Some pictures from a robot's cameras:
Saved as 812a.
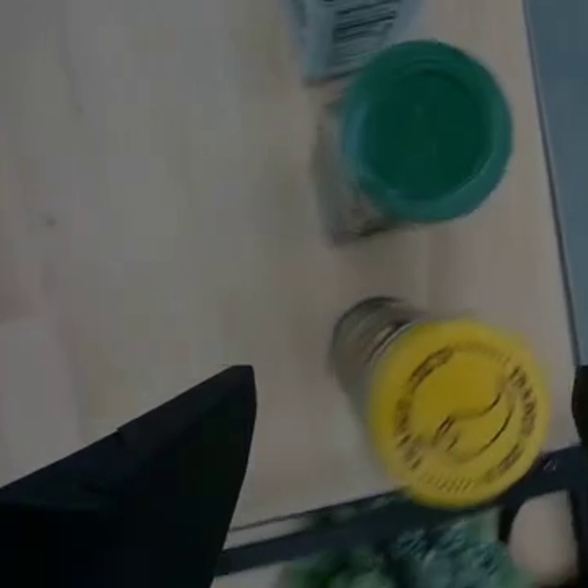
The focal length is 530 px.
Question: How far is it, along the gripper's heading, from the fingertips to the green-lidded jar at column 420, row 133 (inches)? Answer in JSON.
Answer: {"value_in": 1.7}

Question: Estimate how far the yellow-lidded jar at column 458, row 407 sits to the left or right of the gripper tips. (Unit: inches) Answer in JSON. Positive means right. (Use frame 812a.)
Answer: {"right_in": 0.5}

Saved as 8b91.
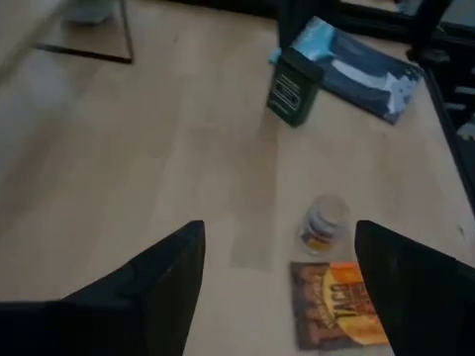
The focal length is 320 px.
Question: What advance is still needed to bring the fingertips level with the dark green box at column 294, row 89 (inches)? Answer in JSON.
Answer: {"value_in": 12.1}

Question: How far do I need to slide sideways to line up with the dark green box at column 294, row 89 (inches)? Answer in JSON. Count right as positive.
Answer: {"right_in": 1.5}

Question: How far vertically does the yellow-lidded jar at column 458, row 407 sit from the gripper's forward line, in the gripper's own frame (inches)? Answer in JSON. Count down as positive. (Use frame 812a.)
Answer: {"down_in": 0.8}

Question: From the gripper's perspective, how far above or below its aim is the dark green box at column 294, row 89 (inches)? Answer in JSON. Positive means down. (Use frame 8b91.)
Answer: {"down_in": -1.1}

